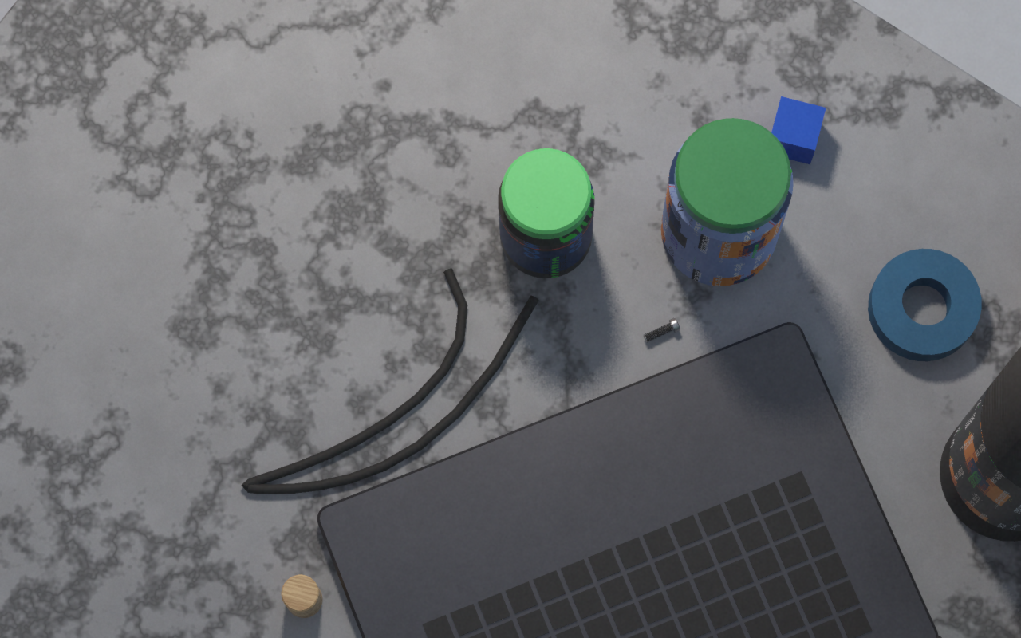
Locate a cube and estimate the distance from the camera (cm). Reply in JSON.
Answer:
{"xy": [798, 128], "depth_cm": 162.6}

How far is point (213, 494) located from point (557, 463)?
0.23 meters

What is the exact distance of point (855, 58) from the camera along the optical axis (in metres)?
1.67

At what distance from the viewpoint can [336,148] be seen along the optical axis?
165.9 cm

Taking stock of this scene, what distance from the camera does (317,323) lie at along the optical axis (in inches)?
64.12

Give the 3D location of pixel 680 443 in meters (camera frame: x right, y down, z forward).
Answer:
(0.110, 0.080, 1.593)

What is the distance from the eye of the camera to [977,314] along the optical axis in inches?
63.18

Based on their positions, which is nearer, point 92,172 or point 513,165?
point 513,165

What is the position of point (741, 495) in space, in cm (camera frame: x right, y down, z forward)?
(14.9, 11.4, 158.3)

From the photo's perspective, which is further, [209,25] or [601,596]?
[209,25]

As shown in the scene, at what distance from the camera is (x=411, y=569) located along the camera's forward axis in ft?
5.17

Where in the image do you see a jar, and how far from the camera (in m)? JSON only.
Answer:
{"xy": [726, 202], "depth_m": 1.509}

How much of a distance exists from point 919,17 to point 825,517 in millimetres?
901

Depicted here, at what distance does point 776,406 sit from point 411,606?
0.27 m

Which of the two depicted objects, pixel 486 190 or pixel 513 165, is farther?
pixel 486 190

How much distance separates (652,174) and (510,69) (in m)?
0.12

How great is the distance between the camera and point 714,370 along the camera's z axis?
1.60 metres

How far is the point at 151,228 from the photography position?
5.402ft

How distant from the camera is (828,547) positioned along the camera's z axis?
5.164 feet
